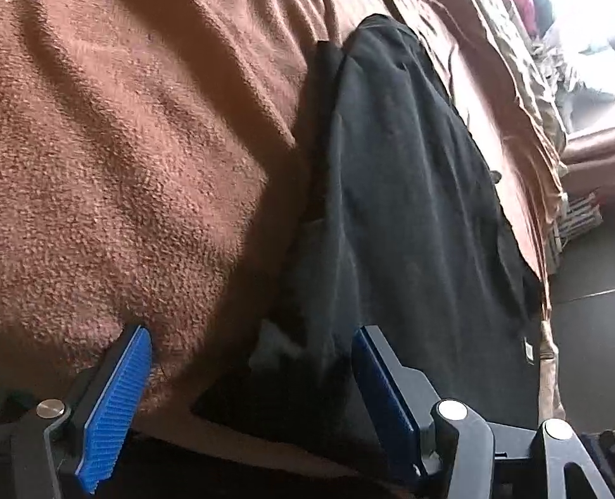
Pixel 531,111 has a depth from the camera of 104.1 cm.
In this image, the depth of pixel 92,8 is roughly 11.6 cm.
Judging by eye, pixel 282,329 is 13.7 cm from the camera.
